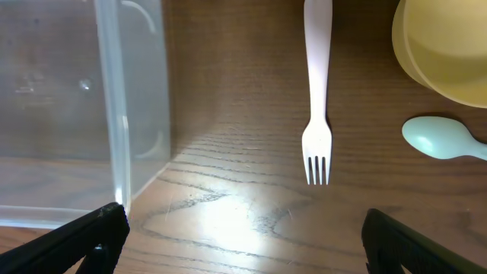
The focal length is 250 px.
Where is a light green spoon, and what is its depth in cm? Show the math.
Pixel: (440, 141)
Endpoints: (444, 117), (444, 159)
Apparent size = 159 - 117 = 42 px
Physical size: about 3.5 cm
Depth = focal length * physical size / apparent size = 250 * 3.5 / 42 = 20.8 cm
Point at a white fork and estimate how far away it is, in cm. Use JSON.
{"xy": [317, 106], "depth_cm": 21.1}
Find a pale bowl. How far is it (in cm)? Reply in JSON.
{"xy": [440, 46], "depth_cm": 19.2}
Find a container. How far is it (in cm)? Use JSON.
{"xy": [114, 90], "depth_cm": 24.0}
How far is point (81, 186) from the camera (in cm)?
26.7
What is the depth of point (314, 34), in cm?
20.0
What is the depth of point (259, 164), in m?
0.234
